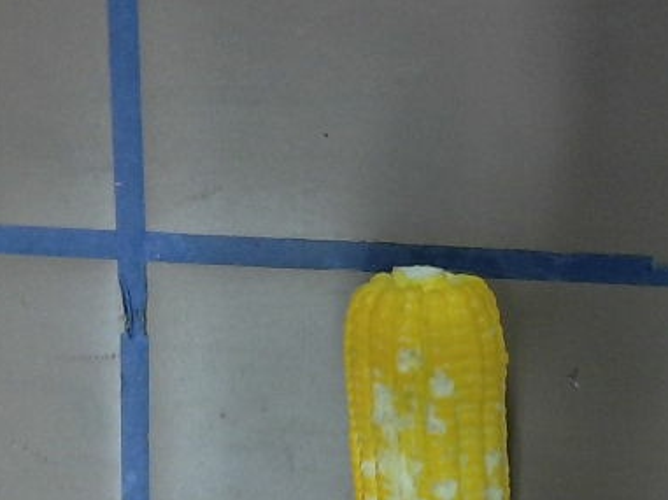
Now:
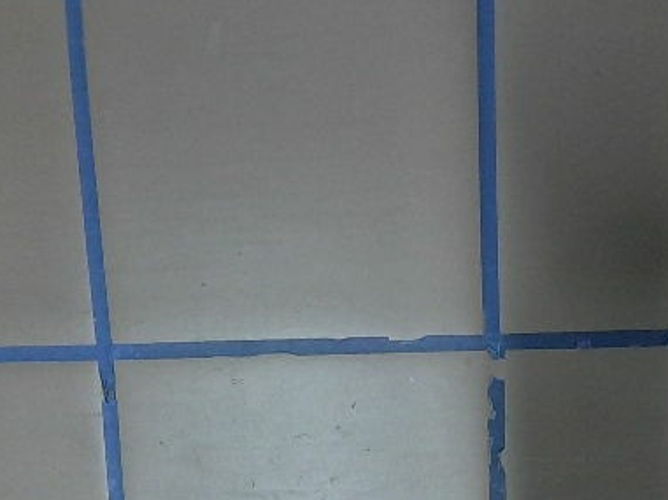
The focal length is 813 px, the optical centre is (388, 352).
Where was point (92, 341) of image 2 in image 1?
[111, 224]
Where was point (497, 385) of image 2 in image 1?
out of view
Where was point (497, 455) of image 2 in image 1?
out of view
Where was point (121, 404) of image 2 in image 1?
[157, 342]
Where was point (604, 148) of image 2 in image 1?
out of view
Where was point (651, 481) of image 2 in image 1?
out of view
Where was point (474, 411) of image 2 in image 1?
out of view
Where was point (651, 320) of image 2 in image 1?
out of view
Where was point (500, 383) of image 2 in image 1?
out of view
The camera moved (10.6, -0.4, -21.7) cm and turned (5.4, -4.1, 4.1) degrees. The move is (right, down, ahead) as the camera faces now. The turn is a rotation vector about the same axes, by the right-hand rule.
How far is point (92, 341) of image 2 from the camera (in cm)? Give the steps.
In image 1: (111, 224)
Lens distortion: small
With the camera's turn undone = (111, 224) rotated by (-5.4, 4.1, -4.1) degrees = (171, 321)
Disparity in x = 171 − 92 = 79 px
Pixels from centre = 171 − 388 = -217 px
Depth = (focal length × move right − pixels from centre × move ahead) ÷ disparity = (813 × 10.6 − (-217) × (-21.7)) ÷ 79 = (8617.8 − 4708.9) ÷ 79 = 3908.9 ÷ 79 = 49.5 cm
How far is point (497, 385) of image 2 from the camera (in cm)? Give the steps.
In image 1: out of view, so can't triangulate
Depth by eye ≈ 48.1 cm
